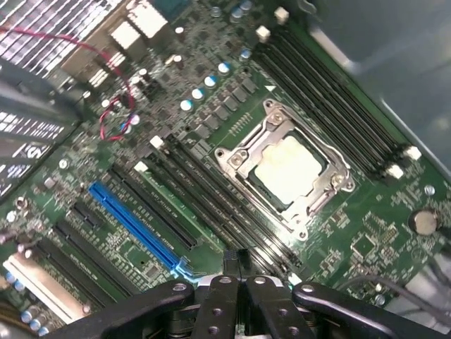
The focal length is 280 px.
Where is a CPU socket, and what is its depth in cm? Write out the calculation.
Position in the image: (284, 169)
Endpoints: (249, 133), (324, 204)
Apparent size = sqrt((324 - 249)^2 + (204 - 133)^2) = 103 px
Actual size: about 8.3 cm
Depth = focal length * actual size / apparent size = 280 * 8.3 / 103 = 22.6 cm
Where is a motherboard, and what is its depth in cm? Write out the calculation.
Position in the image: (249, 146)
Endpoints: (26, 175), (393, 123)
Apparent size = sqrt((393 - 26)^2 + (175 - 123)^2) = 371 px
Actual size: about 30.0 cm
Depth = focal length * actual size / apparent size = 280 * 30.0 / 371 = 22.6 cm
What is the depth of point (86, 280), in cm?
21.9
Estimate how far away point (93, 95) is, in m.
0.214
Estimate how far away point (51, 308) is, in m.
0.205
